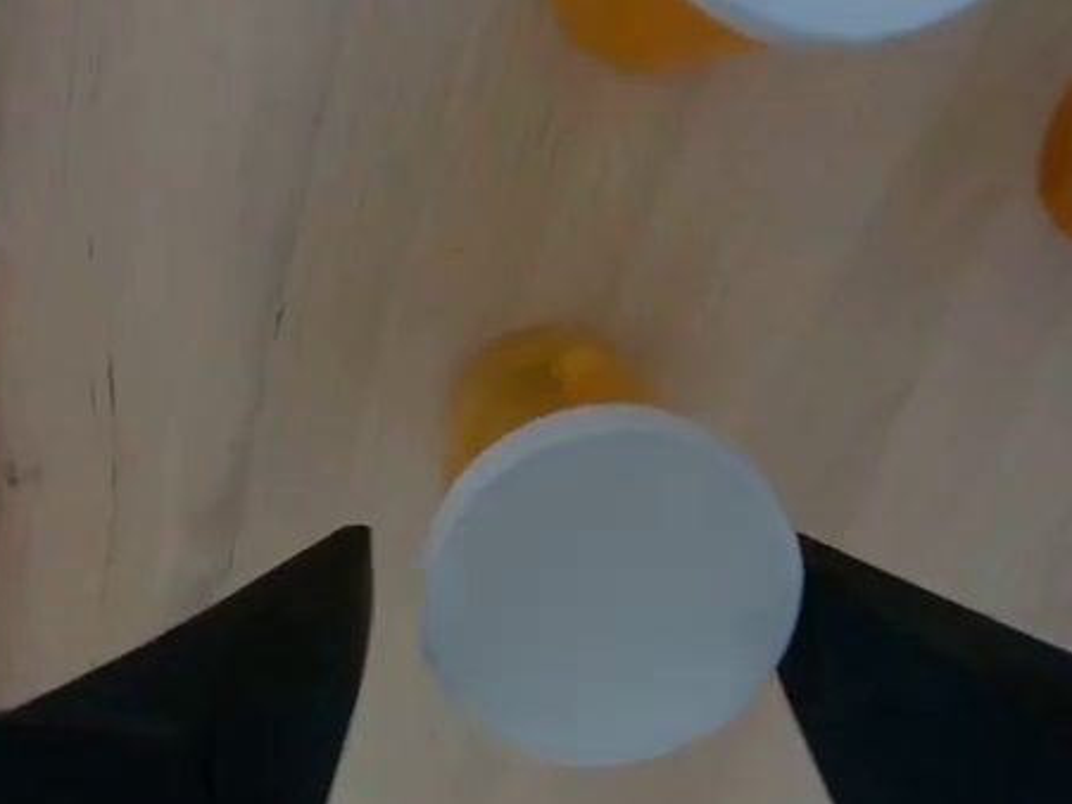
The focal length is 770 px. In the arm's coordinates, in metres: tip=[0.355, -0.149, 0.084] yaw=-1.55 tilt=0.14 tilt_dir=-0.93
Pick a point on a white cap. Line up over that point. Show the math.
White cap: at (614, 564)
Where the gripper would land: (578, 567)
Error right in the image ≈ -0.001 m
Error up in the image ≈ 0.010 m
Image right, in the arm's axes = (cos(yaw), sin(yaw)) = (cos(-1.55), sin(-1.55)) = (0.021, -1.000)
Image up, in the arm's axes = (-sin(yaw), cos(yaw)) = (1.000, 0.021)
Move = error right · image right + error up · image up = -0.001 · (0.021, -1.000) + 0.010 · (1.000, 0.021) = (0.010, 0.001) m
Goal = tip + move = (0.355, -0.149) + (0.010, 0.001) = (0.365, -0.148) m
Length of the move = √(0.010² + 0.001²) = 0.010 m
Lined up before the move (within 0.02 m)? 0.010 < 0.02, so yes
